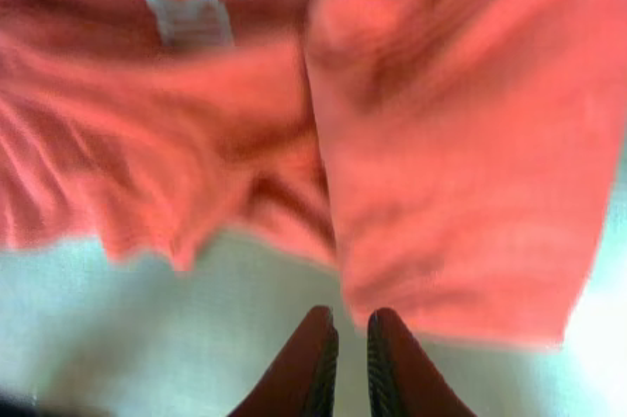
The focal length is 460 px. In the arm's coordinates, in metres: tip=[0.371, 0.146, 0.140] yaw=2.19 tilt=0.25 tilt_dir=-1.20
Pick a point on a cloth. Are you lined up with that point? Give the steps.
Cloth: at (343, 91)
Where the gripper would land: (413, 160)
Offset right in the image ≈ -0.032 m
Offset up in the image ≈ 0.025 m
Image right, in the arm's axes = (cos(yaw), sin(yaw)) = (cos(2.19), sin(2.19)) = (-0.580, 0.814)
Image up, in the arm's axes = (-sin(yaw), cos(yaw)) = (-0.814, -0.580)
Move = offset right · image right + offset up · image up = -0.032 · (-0.580, 0.814) + 0.025 · (-0.814, -0.580) = (-0.002, -0.041) m
Target = tip + move = (0.371, 0.146) + (-0.002, -0.041) = (0.369, 0.105) m
Length of the move = √((-0.002)² + (-0.041)²) = 0.041 m
Lined up (within 0.02 m)? 0.041 ≥ 0.02, so no
